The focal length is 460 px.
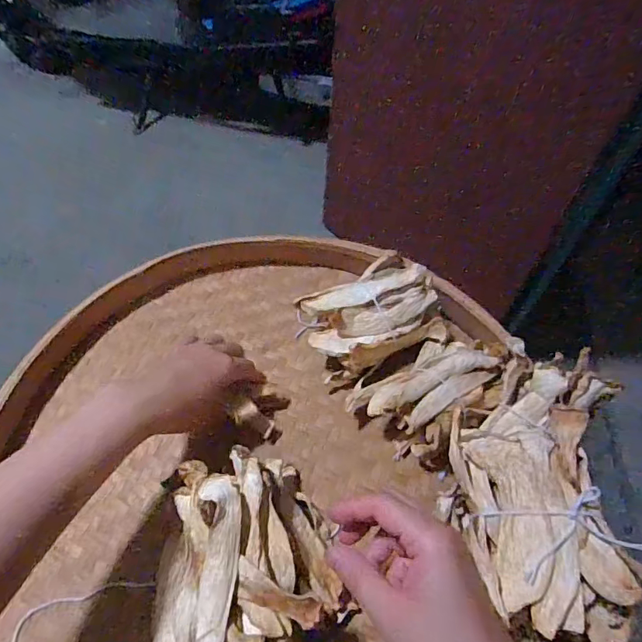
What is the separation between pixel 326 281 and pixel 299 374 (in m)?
0.140

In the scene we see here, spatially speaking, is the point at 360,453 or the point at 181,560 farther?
the point at 360,453

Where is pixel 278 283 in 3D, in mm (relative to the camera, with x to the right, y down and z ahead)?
(-55, -49, 594)

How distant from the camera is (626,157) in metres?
0.398

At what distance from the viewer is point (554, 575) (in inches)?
11.39

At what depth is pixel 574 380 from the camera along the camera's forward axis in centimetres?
37.2

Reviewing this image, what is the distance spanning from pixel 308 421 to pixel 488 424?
0.569 ft

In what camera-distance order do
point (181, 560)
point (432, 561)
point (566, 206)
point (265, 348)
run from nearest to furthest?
point (432, 561) → point (181, 560) → point (566, 206) → point (265, 348)

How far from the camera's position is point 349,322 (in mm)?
473

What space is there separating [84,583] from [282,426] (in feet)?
0.696

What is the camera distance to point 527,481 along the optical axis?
1.023 feet

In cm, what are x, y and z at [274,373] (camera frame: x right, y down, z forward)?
(-5.1, 5.8, 50.6)

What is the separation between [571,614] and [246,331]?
0.395 meters

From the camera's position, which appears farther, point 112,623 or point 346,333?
point 346,333

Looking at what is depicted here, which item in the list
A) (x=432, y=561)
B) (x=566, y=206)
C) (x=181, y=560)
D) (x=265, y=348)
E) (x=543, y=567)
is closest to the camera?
(x=432, y=561)

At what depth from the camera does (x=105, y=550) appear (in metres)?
0.398

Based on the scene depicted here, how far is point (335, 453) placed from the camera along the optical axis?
17.67 inches

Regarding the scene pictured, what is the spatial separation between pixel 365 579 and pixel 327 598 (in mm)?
103

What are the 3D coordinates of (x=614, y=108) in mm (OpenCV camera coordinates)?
(265, -192, 413)

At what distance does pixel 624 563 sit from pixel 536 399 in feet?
0.440

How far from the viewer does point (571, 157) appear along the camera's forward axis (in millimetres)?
451

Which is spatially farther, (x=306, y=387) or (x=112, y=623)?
(x=306, y=387)

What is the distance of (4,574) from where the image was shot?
0.834 ft
